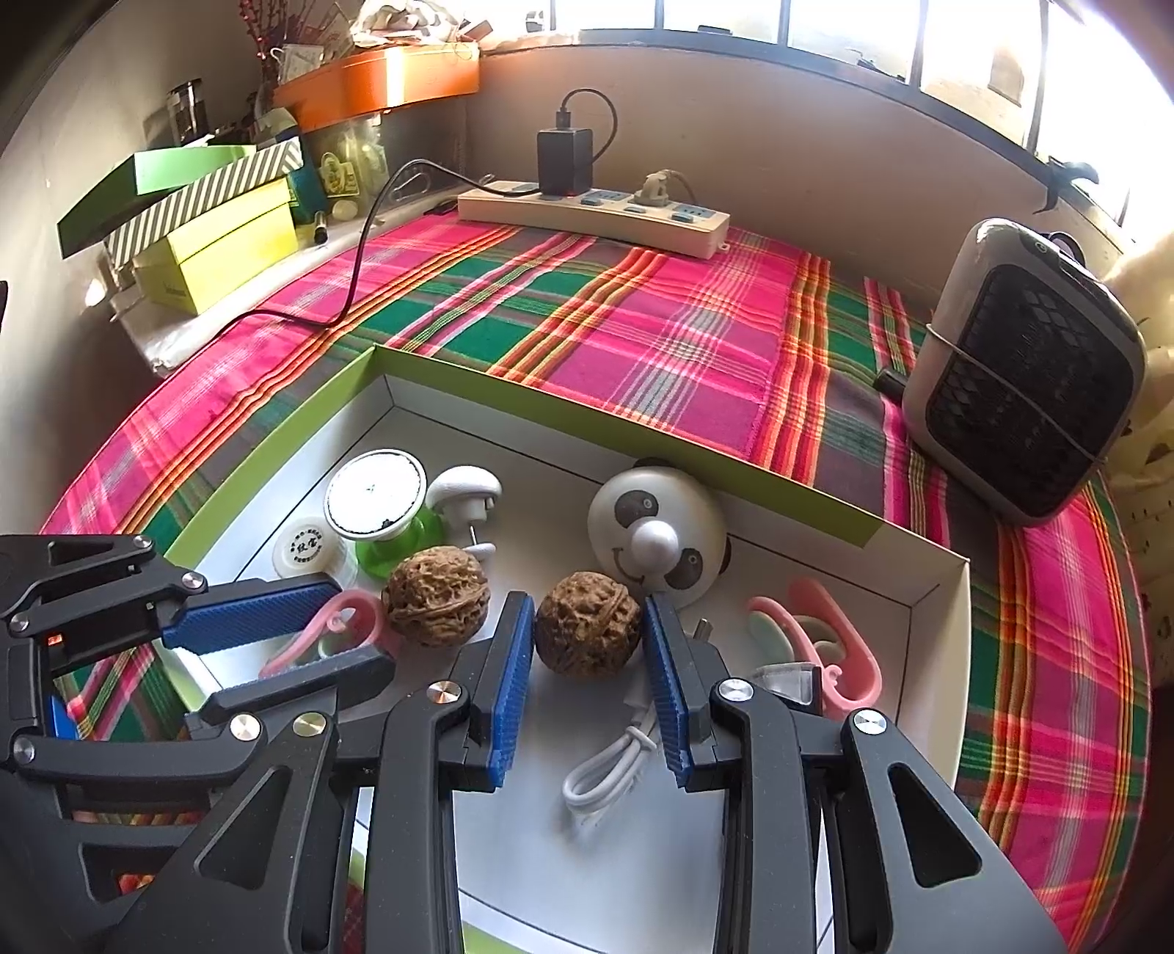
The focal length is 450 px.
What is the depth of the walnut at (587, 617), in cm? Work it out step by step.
Actual size: about 2.7 cm
Opposite edges: (584, 675), (591, 572)
Size in pixels = sqrt((591 - 584)^2 + (675 - 572)^2) = 103 px
Distance from the camera = focal length * actual size / size in pixels = 450 * 2.7 / 103 = 11.8 cm
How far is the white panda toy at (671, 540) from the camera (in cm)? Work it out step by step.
Actual size: about 4.5 cm
Opposite edges: (598, 491), (719, 573)
Size in pixels = sqrt((719 - 598)^2 + (573 - 491)^2) = 146 px
Distance from the camera = focal length * actual size / size in pixels = 450 * 4.5 / 146 = 13.9 cm
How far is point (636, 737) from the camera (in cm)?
10.8
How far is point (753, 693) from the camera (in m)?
0.08
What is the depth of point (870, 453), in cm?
18.6
